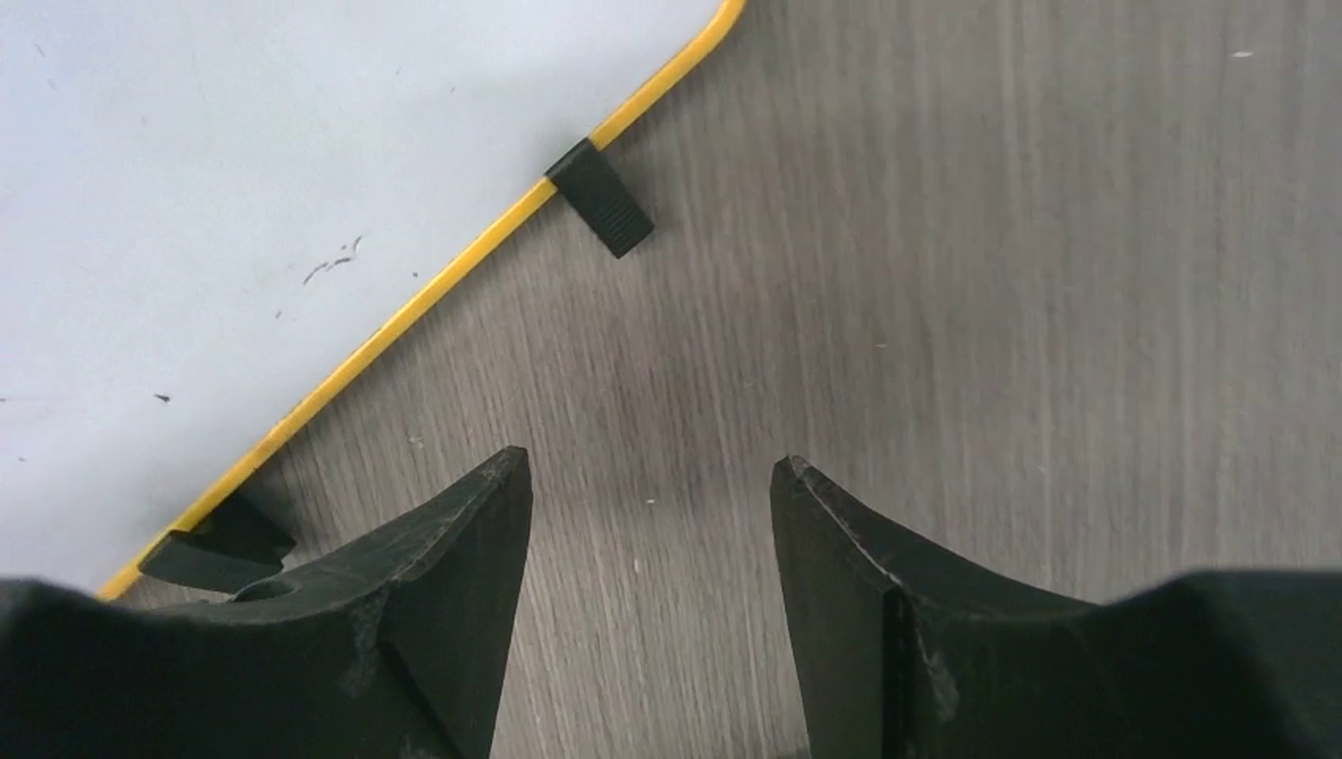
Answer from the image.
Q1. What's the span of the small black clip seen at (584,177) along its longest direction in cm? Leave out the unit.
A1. 2.8

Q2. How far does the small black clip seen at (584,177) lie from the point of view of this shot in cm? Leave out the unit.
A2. 17.0

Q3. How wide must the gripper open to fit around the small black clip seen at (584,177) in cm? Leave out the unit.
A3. 1.3

